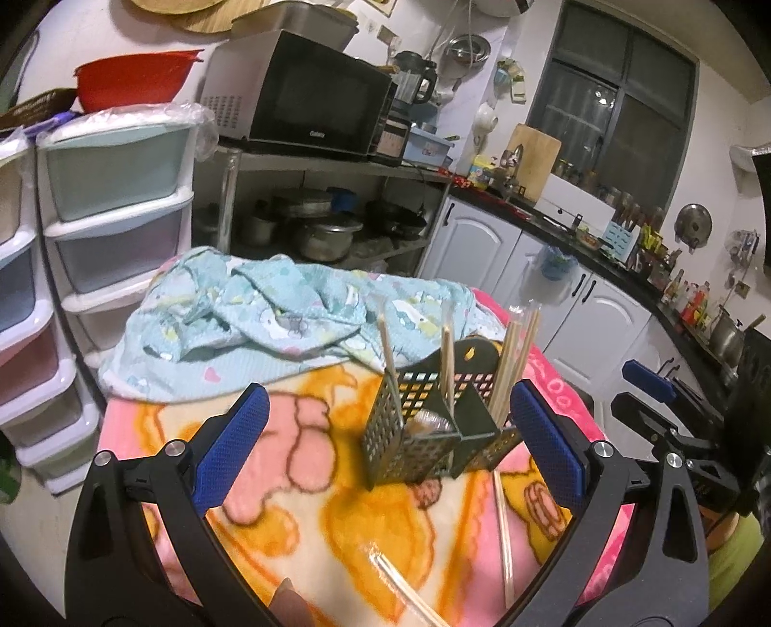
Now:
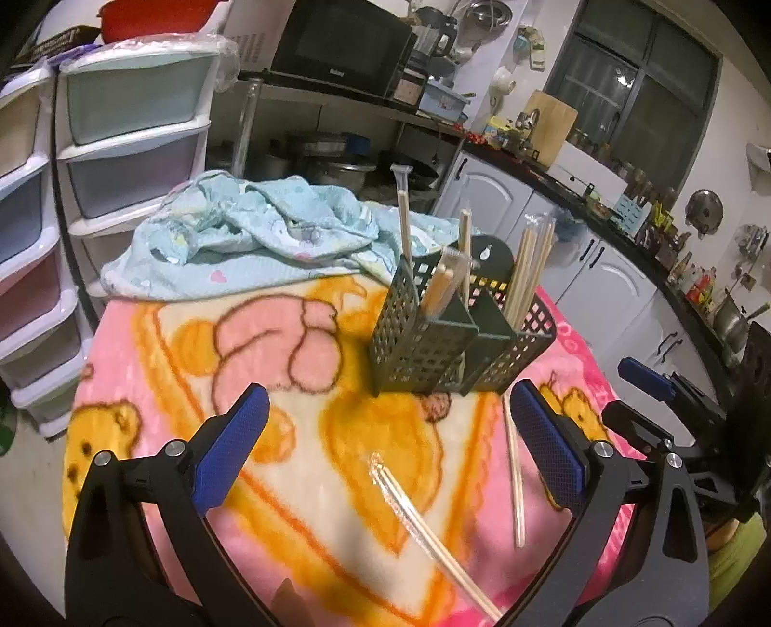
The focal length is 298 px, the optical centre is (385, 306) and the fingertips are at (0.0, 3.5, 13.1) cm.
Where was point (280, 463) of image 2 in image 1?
[288, 556]
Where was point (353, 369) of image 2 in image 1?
[347, 465]
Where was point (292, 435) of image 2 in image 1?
[295, 531]
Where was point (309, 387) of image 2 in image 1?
[307, 487]
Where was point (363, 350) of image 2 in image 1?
[356, 445]
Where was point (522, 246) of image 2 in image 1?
[507, 340]
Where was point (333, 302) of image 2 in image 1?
[324, 397]
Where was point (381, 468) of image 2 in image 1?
[377, 554]
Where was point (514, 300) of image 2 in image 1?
[499, 394]
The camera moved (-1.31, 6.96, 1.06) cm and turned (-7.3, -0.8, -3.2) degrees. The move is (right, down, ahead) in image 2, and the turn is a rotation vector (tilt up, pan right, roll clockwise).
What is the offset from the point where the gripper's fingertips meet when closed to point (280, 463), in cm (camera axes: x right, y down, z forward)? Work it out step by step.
Match in image 1: (288, 556)
Lens distortion: too large to triangulate
Estimated depth: about 20.5 cm
Right of the camera: about -8.4 cm
Down from the camera: about 12.6 cm
From the fingertips = (right, down, depth) - fingertips = (-8.4, 12.6, 20.5) - (0.0, 3.5, 13.1) = (-8.4, 9.1, 7.4) cm
Between the fingers? no
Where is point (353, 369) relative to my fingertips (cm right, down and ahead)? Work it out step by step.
Match in image 1: (347, 465)
Lens distortion: too large to triangulate
Estimated depth: about 30.2 cm
Right of the camera = (x - centre x) * depth / focal length = (353 - 385) * 30.2 / 298 = -3.2 cm
Down from the camera = (y - centre y) * depth / focal length = (369 - 306) * 30.2 / 298 = 6.4 cm
From the fingertips = (right, down, depth) - fingertips = (-3.2, 6.4, 30.2) - (0.0, 3.5, 13.1) = (-3.2, 2.9, 17.1) cm
Between the fingers? no
